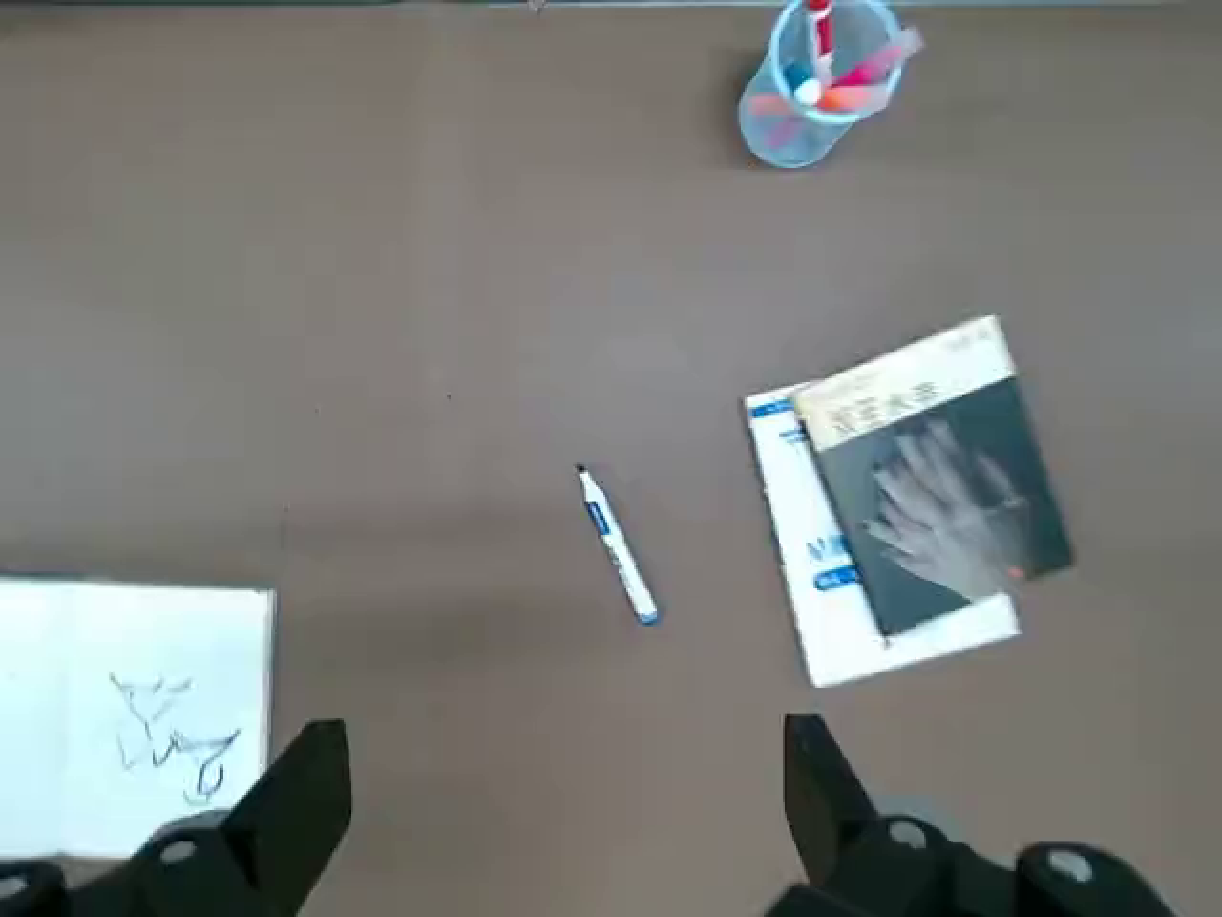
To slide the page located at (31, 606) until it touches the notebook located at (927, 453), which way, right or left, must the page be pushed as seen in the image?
Right

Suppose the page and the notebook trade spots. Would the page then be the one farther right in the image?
Yes

